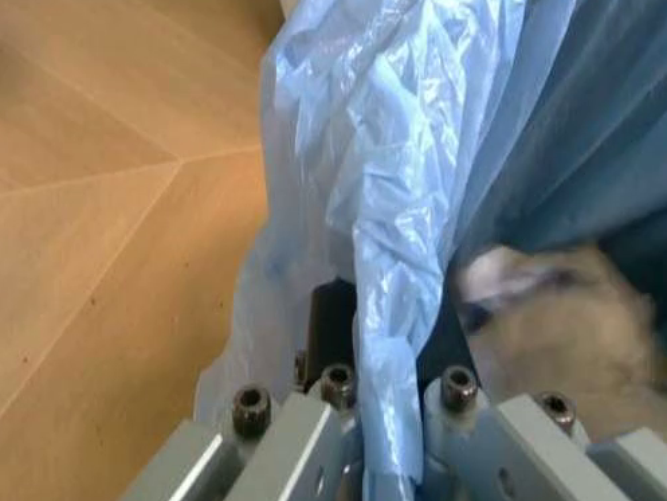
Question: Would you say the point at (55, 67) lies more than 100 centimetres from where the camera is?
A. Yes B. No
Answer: B. No

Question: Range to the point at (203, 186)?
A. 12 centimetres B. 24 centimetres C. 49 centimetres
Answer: C. 49 centimetres

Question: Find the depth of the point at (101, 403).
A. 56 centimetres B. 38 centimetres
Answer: B. 38 centimetres

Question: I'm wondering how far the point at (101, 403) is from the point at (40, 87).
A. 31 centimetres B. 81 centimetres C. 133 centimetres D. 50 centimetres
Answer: A. 31 centimetres

